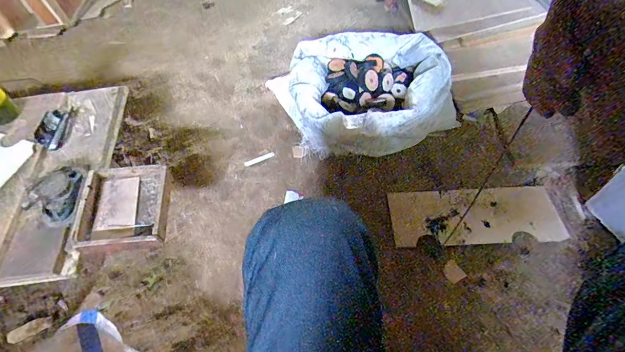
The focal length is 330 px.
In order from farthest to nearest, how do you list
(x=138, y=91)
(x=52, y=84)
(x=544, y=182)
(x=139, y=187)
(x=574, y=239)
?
(x=52, y=84) > (x=138, y=91) > (x=544, y=182) > (x=574, y=239) > (x=139, y=187)

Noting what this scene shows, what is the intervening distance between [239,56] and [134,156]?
0.434m

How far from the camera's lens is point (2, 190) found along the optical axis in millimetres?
599

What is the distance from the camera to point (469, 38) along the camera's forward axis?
35.04 inches

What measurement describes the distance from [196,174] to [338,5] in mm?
896

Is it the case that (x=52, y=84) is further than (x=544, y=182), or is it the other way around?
(x=52, y=84)

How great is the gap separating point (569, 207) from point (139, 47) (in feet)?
4.231

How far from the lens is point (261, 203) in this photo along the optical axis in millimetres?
773

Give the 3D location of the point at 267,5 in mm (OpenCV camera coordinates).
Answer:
(-172, -643, 1256)

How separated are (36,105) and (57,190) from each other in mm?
238

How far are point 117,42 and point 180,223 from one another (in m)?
0.731

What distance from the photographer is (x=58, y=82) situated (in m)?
1.078

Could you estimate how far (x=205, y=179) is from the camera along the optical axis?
82.1 centimetres

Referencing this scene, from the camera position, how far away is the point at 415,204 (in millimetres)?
768

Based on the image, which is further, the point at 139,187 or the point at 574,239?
the point at 574,239

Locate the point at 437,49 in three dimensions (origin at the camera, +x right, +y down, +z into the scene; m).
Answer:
(0.291, -0.295, 0.773)

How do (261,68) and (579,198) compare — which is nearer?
(579,198)

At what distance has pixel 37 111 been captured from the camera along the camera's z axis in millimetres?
681

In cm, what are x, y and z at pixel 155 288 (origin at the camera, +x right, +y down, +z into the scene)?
(-32.2, 23.1, 68.3)

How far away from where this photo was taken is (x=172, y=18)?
116.5 centimetres

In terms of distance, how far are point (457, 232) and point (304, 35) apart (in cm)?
81.4

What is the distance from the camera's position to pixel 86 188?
58.3 cm

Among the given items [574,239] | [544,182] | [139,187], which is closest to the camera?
[139,187]
